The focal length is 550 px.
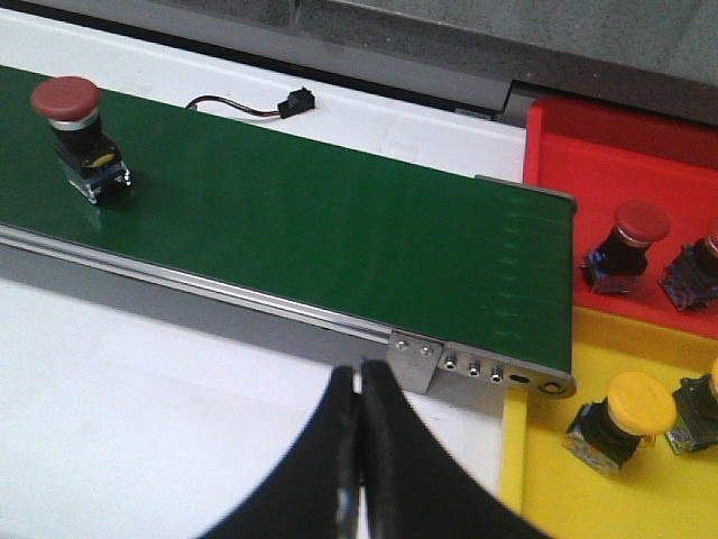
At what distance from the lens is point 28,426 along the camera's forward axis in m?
0.355

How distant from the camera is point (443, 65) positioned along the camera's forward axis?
54.6 centimetres

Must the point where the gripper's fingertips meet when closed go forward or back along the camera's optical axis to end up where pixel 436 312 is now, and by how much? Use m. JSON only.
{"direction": "forward", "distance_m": 0.231}

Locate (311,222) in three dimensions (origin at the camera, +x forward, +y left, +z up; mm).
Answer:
(384, 30, 23)

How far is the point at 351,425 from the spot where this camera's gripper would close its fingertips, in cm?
2.9

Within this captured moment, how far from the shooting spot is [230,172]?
16.03 inches

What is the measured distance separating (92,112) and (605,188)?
44.2 cm

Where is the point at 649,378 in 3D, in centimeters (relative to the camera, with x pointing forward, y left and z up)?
(32.1, -16.9, -7.0)

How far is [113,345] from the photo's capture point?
1.291 feet

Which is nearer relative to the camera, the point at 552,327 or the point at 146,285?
the point at 552,327

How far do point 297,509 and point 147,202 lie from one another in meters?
0.351

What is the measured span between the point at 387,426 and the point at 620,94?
52.3 cm

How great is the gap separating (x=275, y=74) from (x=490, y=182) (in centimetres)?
29.9

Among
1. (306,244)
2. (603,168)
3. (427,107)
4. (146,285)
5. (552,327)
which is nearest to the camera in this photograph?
(552,327)

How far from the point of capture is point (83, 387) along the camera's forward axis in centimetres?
37.3

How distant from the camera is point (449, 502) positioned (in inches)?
2.61

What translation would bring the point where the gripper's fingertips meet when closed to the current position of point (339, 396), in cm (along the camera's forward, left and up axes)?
(-2.0, 0.6, 0.8)

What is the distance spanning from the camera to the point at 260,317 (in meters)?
0.416

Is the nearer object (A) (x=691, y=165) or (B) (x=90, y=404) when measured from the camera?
(B) (x=90, y=404)

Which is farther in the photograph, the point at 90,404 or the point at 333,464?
the point at 90,404

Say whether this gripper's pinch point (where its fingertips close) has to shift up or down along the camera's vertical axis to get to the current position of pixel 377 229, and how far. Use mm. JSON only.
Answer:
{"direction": "up", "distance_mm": 51}

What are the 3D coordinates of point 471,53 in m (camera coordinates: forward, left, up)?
(0.524, -0.110, 0.192)

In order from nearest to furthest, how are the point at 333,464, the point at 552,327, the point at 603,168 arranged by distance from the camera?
the point at 333,464
the point at 552,327
the point at 603,168

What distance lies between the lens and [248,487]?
0.341 meters

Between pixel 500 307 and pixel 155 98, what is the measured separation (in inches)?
16.17

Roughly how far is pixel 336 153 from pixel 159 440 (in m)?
0.237

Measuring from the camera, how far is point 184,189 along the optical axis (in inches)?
15.50
